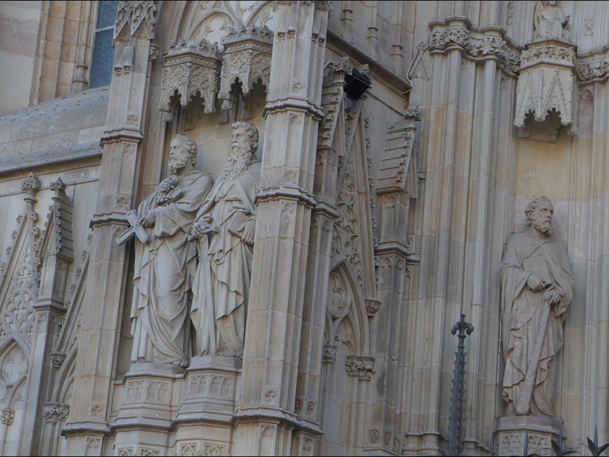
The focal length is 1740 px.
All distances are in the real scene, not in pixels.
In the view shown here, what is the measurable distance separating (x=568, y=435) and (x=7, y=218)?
7.13 metres

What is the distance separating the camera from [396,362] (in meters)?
18.3

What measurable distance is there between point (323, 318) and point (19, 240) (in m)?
4.85

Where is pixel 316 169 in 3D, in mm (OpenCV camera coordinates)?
(118, -597, 17515)

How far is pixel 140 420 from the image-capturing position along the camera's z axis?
16832mm

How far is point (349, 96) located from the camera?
1842 cm

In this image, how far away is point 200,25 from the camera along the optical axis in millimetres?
18874

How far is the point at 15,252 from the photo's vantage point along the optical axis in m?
20.3

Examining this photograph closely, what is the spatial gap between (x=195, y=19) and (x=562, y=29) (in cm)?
422

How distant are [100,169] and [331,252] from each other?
299cm

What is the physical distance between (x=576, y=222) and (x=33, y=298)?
6160 millimetres

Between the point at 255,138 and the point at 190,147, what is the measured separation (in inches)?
30.3

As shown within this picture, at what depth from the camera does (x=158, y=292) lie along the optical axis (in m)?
17.4

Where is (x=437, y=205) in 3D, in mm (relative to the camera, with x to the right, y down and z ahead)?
(1438, -251, 18813)

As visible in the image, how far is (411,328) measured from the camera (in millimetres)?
18441

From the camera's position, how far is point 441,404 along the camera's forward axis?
59.7 ft

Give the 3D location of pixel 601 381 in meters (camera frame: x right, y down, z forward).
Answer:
(3.12, 1.61, 18.28)

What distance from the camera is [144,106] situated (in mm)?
18427
